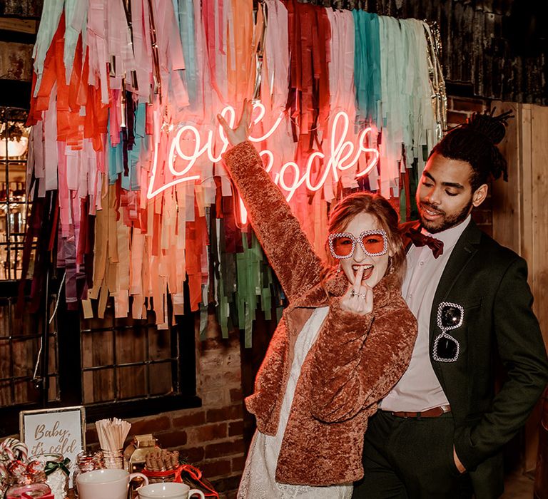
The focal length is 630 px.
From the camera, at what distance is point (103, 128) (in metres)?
2.29

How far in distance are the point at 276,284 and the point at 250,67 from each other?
0.93 metres

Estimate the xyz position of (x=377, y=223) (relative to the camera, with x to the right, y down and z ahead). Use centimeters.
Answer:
(36, -9, 219)

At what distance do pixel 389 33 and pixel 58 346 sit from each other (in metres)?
2.50

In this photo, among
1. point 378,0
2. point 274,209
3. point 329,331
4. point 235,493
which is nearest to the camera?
point 329,331

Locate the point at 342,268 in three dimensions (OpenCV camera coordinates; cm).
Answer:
(24, 7, 219)

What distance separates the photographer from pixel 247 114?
252 centimetres

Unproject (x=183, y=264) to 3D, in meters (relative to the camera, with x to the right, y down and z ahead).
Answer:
(-0.36, 0.06, 2.54)

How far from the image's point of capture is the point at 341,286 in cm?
221

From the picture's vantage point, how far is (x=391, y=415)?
7.40 ft

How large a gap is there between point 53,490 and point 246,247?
118cm

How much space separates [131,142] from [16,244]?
1886mm

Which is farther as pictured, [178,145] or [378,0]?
[378,0]

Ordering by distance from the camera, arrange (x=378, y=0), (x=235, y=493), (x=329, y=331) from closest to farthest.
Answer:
1. (x=329, y=331)
2. (x=378, y=0)
3. (x=235, y=493)

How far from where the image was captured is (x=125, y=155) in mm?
2379

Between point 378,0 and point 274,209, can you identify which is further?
point 378,0

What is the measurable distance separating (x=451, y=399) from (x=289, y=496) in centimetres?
65

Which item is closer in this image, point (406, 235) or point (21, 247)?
point (406, 235)

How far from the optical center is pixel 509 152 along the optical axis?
4.02 metres

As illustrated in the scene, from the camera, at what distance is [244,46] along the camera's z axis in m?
2.55

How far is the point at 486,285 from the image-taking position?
221 cm

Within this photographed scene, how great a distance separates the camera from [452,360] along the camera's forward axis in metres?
2.20

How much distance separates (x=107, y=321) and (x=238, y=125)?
2.44 metres
